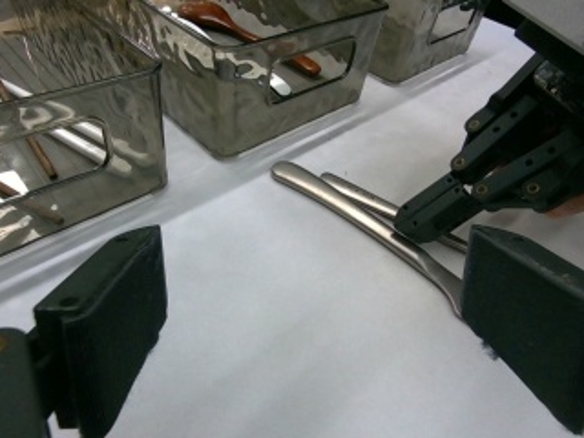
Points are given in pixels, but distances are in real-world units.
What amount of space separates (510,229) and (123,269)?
0.249m

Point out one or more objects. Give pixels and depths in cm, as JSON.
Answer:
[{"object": "knife", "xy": [347, 212], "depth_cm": 23.9}]

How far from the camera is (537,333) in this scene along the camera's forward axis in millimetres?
76

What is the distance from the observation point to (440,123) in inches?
13.13

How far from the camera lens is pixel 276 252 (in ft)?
0.709

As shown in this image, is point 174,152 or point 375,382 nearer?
point 375,382

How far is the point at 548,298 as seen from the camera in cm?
7.3

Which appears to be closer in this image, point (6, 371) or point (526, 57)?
point (6, 371)

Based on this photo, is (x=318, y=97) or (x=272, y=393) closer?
(x=272, y=393)

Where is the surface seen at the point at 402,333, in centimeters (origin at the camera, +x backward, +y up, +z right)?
(-19.2, -5.5, 5.3)

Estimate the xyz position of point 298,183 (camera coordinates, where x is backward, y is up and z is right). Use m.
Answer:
(-0.250, 0.022, 0.004)

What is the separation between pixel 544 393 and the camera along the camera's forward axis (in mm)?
75

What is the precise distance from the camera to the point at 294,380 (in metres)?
0.169

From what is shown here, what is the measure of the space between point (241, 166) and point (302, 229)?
0.063 metres

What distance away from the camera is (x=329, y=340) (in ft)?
0.605

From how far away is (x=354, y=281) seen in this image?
0.209 metres

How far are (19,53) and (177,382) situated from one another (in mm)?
315

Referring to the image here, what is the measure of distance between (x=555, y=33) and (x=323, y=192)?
136 mm
